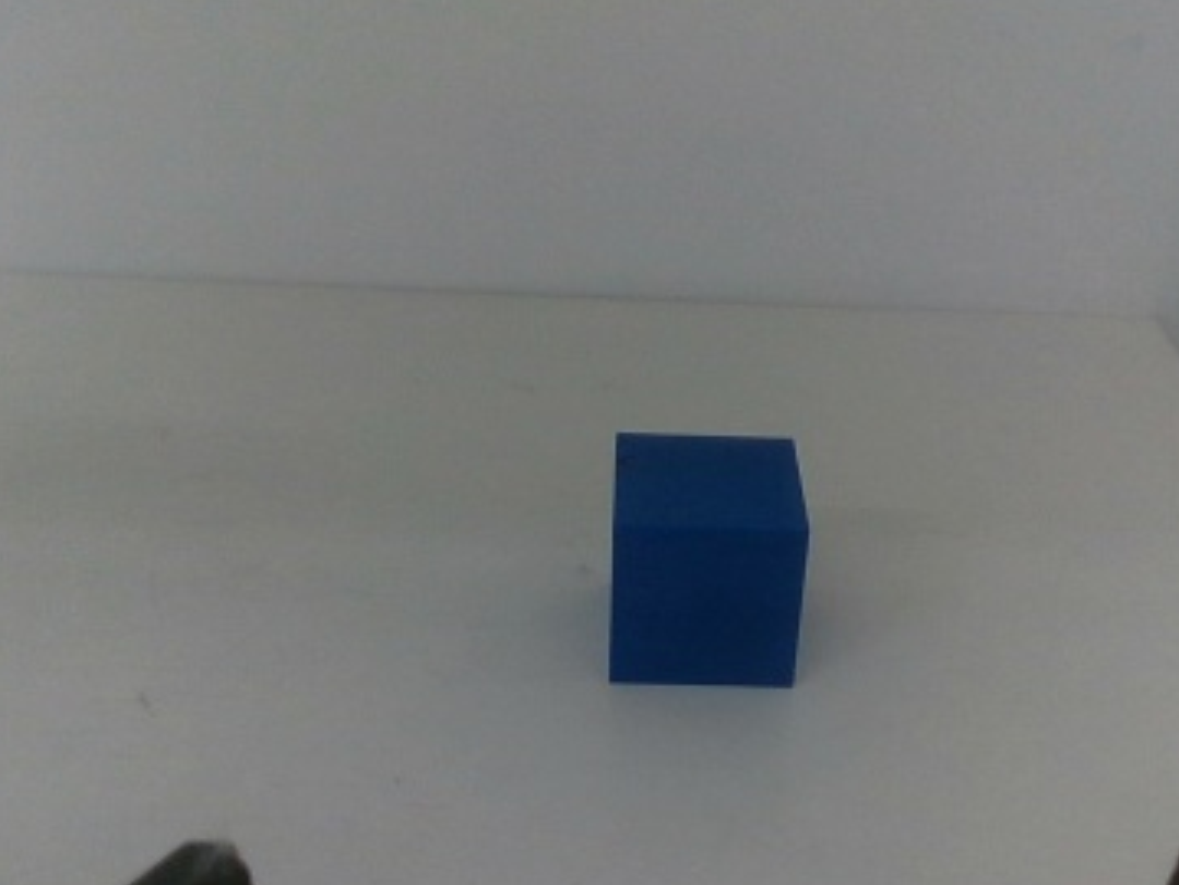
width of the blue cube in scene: 1.9 in
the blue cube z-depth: 14.8 in
